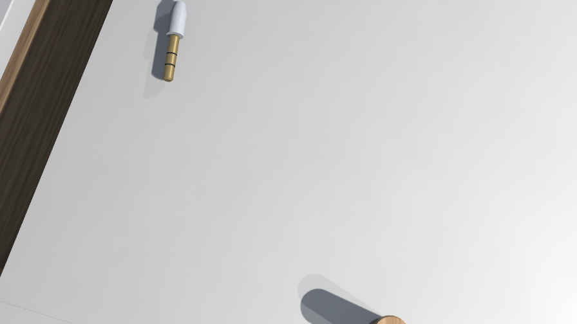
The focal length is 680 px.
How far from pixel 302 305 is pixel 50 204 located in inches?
6.25

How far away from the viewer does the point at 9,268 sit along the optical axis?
38.7cm

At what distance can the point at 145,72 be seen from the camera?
1.375 feet

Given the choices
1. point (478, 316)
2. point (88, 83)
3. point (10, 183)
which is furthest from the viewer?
point (10, 183)

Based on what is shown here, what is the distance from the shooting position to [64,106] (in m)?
0.55

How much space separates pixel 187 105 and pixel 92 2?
0.637 ft

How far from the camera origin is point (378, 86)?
16.38 inches

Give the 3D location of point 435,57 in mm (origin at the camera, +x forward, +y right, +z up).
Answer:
(421, 91, 65)

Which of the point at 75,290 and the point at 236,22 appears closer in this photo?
the point at 75,290

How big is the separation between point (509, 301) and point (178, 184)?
0.662 feet

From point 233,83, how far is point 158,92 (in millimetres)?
46

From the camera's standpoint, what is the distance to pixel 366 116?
1.348 ft

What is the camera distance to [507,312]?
38.0 cm

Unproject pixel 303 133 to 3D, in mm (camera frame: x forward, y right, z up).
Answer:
(408, 9, 17)

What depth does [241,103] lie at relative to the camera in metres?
0.41

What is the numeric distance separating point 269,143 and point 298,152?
18mm

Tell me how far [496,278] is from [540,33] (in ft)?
0.52

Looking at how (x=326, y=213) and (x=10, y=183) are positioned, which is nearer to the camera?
(x=326, y=213)

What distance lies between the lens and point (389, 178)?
40.1 cm

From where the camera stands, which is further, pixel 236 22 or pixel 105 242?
pixel 236 22

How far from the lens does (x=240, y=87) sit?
416mm

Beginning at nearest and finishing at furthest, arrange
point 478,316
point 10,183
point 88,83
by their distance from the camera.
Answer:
point 478,316
point 88,83
point 10,183

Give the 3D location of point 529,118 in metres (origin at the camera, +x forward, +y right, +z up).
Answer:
(0.410, 0.146, 0.026)
